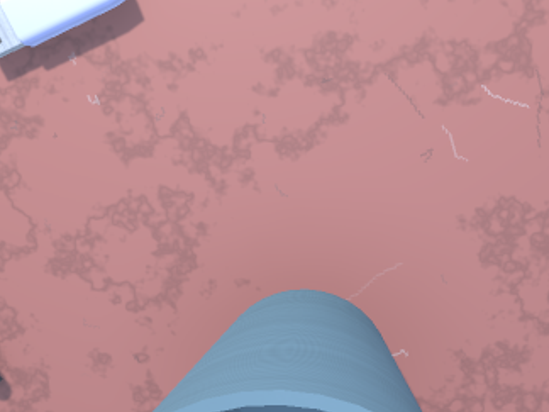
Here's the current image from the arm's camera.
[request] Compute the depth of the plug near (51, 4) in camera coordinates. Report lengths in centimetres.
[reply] Approx. 18.5 centimetres.
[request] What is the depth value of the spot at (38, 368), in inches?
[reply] Approx. 8.6 inches.
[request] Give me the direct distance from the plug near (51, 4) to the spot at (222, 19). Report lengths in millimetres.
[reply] Approx. 47 millimetres.
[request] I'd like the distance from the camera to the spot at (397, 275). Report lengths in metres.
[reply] Approx. 0.199 metres.
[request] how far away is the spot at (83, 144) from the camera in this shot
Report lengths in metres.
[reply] Approx. 0.201 metres.
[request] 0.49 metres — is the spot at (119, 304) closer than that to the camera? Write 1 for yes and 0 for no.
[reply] 1
